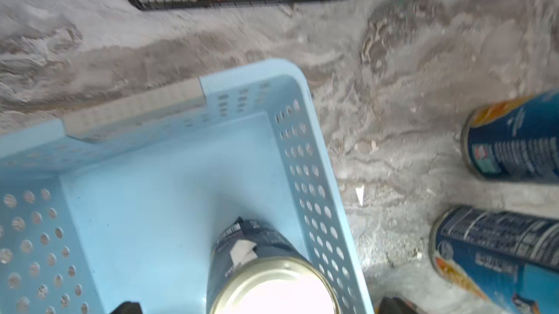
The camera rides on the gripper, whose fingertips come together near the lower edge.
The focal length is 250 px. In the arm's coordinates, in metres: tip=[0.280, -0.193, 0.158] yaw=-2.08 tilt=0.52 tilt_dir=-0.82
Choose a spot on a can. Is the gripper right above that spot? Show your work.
Can: pixel (551, 137)
Where the gripper would land: (248, 270)
Gap right in the image: about 0.250 m
Gap up in the image: about 0.075 m
Image right, in the arm's axes = (cos(yaw), sin(yaw)) = (cos(-2.08), sin(-2.08)) = (-0.487, -0.873)
Image up, in the arm's axes = (-sin(yaw), cos(yaw)) = (0.873, -0.487)
Move = gap right * image right + gap up * image up = 0.250 * (-0.487, -0.873) + 0.075 * (0.873, -0.487) = (-0.056, -0.255) m
Target = tip + move = (0.280, -0.193) + (-0.056, -0.255) = (0.224, -0.448) m
Distance to move = sqrt((-0.056)^2 + (-0.255)^2) = 0.261 m
Lined up (within 0.02 m)? 0.261 >= 0.02, so no
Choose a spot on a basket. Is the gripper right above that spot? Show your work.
Basket: pixel (93, 203)
Where the gripper would land: (248, 270)
Gap right in the image: about -0.121 m
Gap up in the image: about 0.023 m
Image right, in the arm's axes = (cos(yaw), sin(yaw)) = (cos(-2.08), sin(-2.08)) = (-0.487, -0.873)
Image up, in the arm's axes = (-sin(yaw), cos(yaw)) = (0.873, -0.487)
Move = gap right * image right + gap up * image up = -0.121 * (-0.487, -0.873) + 0.023 * (0.873, -0.487) = (0.079, 0.094) m
Target = tip + move = (0.280, -0.193) + (0.079, 0.094) = (0.359, -0.099) m
Distance to move = sqrt(0.079^2 + 0.094^2) = 0.123 m
Lined up (within 0.02 m)? 0.123 >= 0.02, so no
